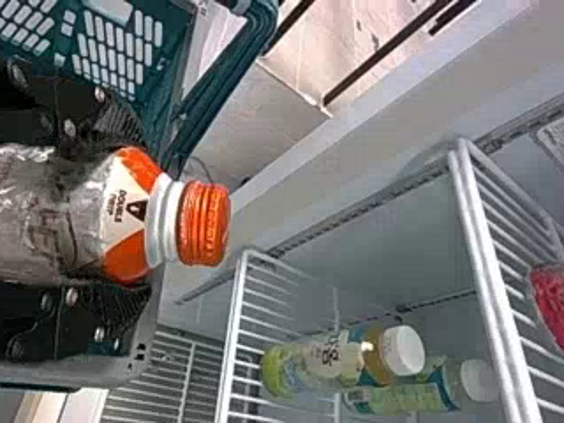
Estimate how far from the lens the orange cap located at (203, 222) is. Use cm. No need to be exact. That's 17 cm.
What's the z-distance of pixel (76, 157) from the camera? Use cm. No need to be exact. 15 cm or so.
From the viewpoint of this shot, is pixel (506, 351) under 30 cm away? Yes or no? Yes.
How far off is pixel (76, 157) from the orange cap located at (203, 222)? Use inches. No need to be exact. Approximately 2 in.
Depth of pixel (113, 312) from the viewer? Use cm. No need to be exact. The depth is 15 cm.
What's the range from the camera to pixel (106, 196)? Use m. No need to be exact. 0.15 m from the camera.
